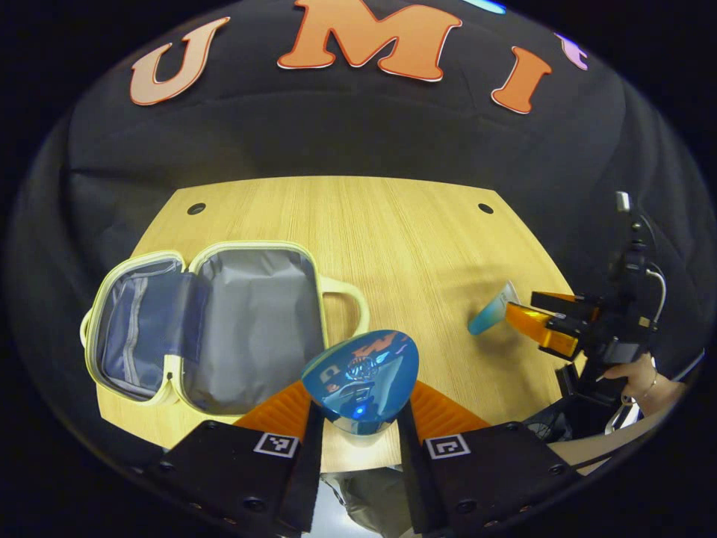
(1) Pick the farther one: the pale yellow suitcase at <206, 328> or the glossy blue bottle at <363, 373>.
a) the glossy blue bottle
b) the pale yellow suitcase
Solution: b)
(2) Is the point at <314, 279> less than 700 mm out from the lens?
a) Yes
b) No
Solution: a)
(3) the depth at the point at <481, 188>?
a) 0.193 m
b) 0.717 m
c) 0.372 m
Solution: b)
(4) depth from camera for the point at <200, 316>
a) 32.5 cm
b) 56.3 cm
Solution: a)
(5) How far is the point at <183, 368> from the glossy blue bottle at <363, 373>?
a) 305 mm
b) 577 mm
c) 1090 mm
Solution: a)
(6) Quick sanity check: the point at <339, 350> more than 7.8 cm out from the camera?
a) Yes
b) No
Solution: a)
